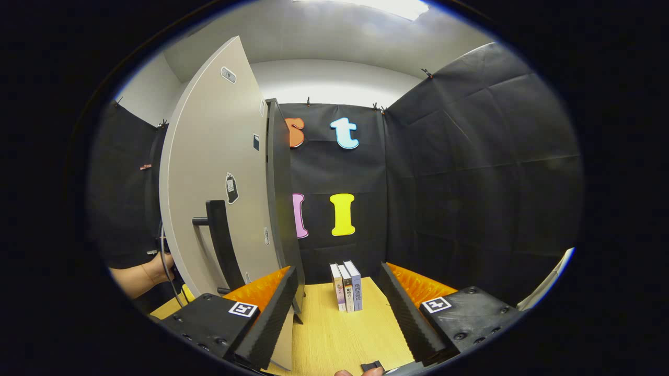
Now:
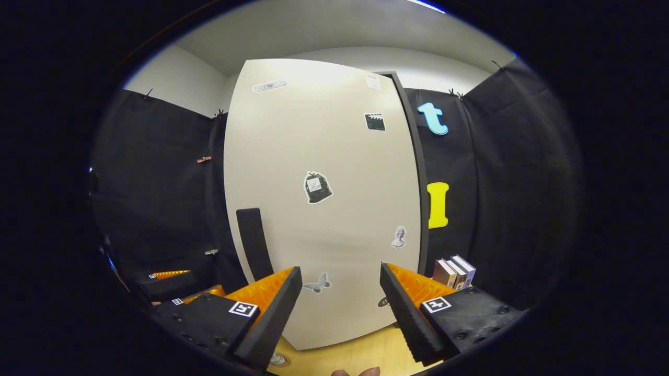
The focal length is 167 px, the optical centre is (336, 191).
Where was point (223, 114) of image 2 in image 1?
[166, 124]
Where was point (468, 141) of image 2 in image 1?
[381, 154]
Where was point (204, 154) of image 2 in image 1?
[146, 162]
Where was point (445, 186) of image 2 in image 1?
[350, 197]
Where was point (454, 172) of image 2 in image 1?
[362, 184]
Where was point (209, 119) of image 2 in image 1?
[154, 128]
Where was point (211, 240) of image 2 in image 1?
[150, 241]
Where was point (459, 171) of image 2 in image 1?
[368, 183]
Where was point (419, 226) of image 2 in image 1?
[270, 229]
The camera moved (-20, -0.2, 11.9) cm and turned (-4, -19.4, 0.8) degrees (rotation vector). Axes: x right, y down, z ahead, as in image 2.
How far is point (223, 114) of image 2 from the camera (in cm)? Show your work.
In image 1: (166, 124)
Lens distortion: too large to triangulate
Estimated depth ≈ 84.6 cm
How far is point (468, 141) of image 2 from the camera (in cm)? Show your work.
In image 1: (381, 154)
Lens distortion: too large to triangulate
Estimated depth ≈ 75.2 cm
